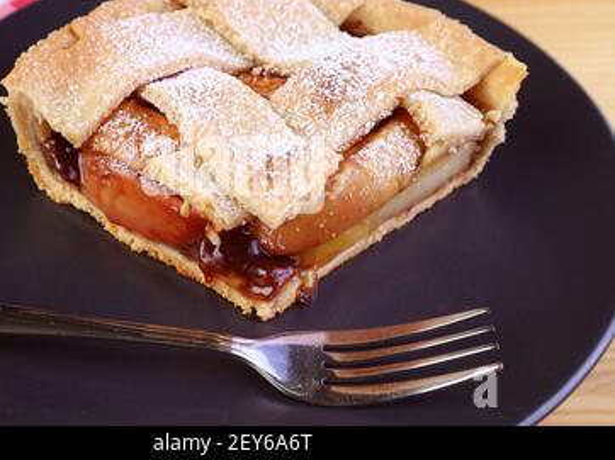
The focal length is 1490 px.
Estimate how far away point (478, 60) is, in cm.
45.5
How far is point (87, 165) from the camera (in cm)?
44.0
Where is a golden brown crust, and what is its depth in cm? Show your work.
Location: (315, 34)
Edge pixels: (9, 90), (519, 85)
Span in the image = sqrt((519 - 9)^2 + (90 - 85)^2) = 510 px
True span: about 15.5 cm
Depth = focal length * true span / span in the image = 1490 * 15.5 / 510 = 45.3 cm
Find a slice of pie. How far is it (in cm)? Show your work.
Location: (257, 121)
Edge pixels: (17, 131), (512, 111)
Span in the image = sqrt((512 - 17)^2 + (131 - 111)^2) = 495 px
True span: about 14.5 cm
Depth = focal length * true span / span in the image = 1490 * 14.5 / 495 = 43.6 cm
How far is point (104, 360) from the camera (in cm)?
40.0
